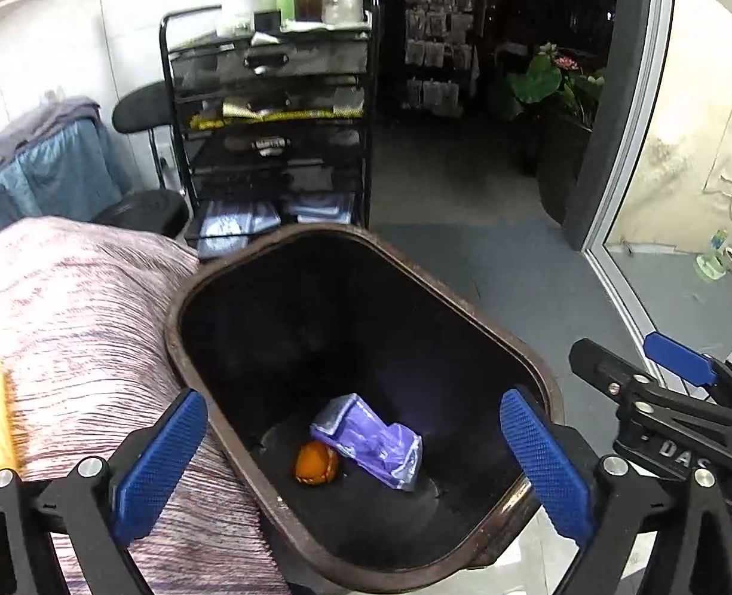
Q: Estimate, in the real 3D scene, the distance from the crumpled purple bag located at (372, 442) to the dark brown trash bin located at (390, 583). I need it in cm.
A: Best guess: 30.3 cm.
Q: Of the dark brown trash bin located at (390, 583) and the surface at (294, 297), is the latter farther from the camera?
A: Yes.
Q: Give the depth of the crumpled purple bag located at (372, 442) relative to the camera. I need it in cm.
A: About 44.8 cm.
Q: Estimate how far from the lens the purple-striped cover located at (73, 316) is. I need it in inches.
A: 7.6 in, roughly.
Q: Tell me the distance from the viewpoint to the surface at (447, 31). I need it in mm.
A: It's roughly 2058 mm from the lens.
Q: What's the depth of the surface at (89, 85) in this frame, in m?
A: Somewhere near 0.794 m.
